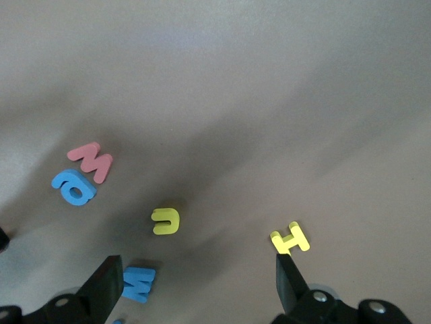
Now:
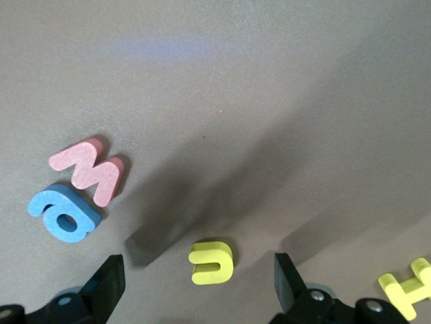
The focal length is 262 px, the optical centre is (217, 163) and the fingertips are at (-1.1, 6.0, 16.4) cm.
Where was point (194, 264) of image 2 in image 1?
[154, 221]
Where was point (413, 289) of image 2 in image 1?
[288, 240]
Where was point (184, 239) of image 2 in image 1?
[149, 204]
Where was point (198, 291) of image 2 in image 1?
[157, 239]
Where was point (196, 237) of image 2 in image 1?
[157, 204]
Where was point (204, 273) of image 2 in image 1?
[160, 227]
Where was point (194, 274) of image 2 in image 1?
[154, 227]
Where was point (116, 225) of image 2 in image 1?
[107, 195]
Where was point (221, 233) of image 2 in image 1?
[172, 203]
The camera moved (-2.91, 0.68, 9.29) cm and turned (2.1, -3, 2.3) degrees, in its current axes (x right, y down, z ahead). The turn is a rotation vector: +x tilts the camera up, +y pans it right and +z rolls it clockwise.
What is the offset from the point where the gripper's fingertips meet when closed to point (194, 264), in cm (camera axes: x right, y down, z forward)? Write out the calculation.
In image 1: (154, 221)
Lens distortion: small
With the camera's turn undone = (154, 221) rotated by (-2.1, 3, -2.3) degrees = (170, 233)
Disparity in y = 233 - 264 = -31 px
Pixels from centre = 233 - 163 = 70 px
Depth = (focal length · move down - pixels from centre · move ahead) / disparity = (262 · 0.68 - 70 · 9.29) / (-31) = (178.16 - 650.3) / (-31) = -472.14 / (-31) = 15.2 cm
Right of the camera = (x - centre x) · depth / focal length = (194 - 217) · 15.2 / 262 = -1.3 cm
Down from the camera = (y - centre y) · depth / focal length = (264 - 163) · 15.2 / 262 = 5.9 cm
Offset = (right, down, depth) - fingertips = (-1.3, 5.9, 15.2) - (-1.1, 6.0, 16.4) = (-0.2, -0.1, -1.2) cm
Between the fingers? yes
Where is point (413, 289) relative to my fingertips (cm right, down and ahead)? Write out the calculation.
In image 1: (288, 240)
Lens distortion: small
With the camera's turn undone = (288, 240) rotated by (-2.1, 3, -2.3) degrees = (307, 249)
Disparity in x = 307 - 413 = -106 px
Pixels from centre = 307 - 217 = 90 px
Depth = (focal length · move right - pixels from centre · move ahead) / disparity = (262 · (-2.91) - 90 · 9.29) / (-106) = (-762.42 - 836.1) / (-106) = -1598.52 / (-106) = 15.1 cm
Right of the camera ≈ 11.5 cm
Down from the camera ≈ 7.4 cm
Offset = (right, down, depth) - fingertips = (11.5, 7.4, 15.1) - (-1.1, 6.0, 16.4) = (12.6, 1.4, -1.3) cm
Between the fingers? no
